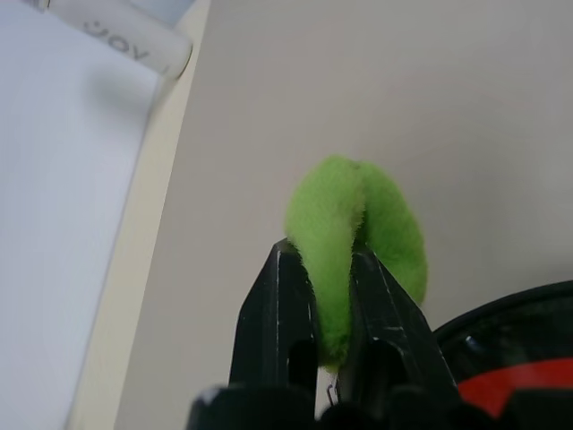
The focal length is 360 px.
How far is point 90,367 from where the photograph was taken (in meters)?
0.484

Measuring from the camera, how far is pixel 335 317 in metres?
0.067

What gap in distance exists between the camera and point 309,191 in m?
0.082

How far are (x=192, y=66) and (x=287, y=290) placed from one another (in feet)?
1.571

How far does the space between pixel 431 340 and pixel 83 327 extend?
58.8 cm

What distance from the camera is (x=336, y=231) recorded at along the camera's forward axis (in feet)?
0.243

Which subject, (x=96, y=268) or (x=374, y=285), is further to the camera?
(x=96, y=268)

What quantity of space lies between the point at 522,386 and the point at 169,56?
59.0 cm

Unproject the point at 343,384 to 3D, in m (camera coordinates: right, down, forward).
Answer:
(0.011, 0.032, 0.067)

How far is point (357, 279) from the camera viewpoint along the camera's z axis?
0.233 feet

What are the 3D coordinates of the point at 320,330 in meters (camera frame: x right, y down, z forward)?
(0.006, 0.021, 0.066)

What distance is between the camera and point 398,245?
0.301ft

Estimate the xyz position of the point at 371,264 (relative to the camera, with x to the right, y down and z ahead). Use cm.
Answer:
(1.8, 1.0, 7.5)

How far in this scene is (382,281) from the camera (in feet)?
0.233

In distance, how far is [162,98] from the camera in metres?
0.579

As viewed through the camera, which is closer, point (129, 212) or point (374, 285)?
point (374, 285)

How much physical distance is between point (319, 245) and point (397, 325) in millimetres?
21

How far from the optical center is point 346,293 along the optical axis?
0.228ft

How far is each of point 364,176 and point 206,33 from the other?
468 millimetres

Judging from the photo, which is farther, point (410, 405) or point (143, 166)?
point (143, 166)

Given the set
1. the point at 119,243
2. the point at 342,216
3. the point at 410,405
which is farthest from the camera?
the point at 119,243

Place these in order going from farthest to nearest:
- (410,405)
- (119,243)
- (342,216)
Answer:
(119,243), (342,216), (410,405)
